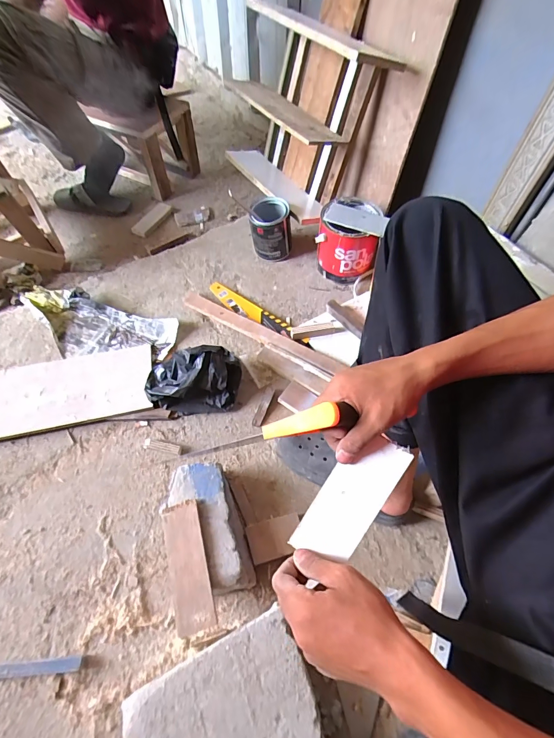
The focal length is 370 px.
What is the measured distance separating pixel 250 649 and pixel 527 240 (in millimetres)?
900

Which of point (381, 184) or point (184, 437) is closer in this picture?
point (184, 437)

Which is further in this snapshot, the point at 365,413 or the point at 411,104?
the point at 411,104

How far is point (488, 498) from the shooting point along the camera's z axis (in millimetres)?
377

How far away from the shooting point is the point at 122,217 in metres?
1.193

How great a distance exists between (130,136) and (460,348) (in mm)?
1195

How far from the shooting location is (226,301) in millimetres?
955

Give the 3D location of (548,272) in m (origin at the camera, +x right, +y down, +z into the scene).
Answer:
(0.527, -0.187, 0.717)

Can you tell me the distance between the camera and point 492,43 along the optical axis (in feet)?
2.529

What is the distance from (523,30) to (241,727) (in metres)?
1.325

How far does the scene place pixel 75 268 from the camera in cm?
107.6

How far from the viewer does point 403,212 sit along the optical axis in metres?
0.427

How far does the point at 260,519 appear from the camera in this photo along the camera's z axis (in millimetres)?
692

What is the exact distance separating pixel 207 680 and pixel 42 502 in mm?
437

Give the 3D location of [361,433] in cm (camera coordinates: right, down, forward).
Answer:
(8.1, 6.1, 35.2)

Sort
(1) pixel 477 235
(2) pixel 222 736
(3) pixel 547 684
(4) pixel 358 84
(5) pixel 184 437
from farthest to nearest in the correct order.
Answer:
(4) pixel 358 84 > (5) pixel 184 437 > (2) pixel 222 736 > (1) pixel 477 235 > (3) pixel 547 684

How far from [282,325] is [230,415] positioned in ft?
0.860

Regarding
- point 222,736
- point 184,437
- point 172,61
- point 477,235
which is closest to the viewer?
point 477,235

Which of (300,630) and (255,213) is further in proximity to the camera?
(255,213)

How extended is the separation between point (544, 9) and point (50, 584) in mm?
1430

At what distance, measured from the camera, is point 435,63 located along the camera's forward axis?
0.805 meters

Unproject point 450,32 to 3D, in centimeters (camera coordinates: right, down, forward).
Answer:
(36.4, -70.5, 77.4)

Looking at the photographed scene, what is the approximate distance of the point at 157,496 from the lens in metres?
0.710
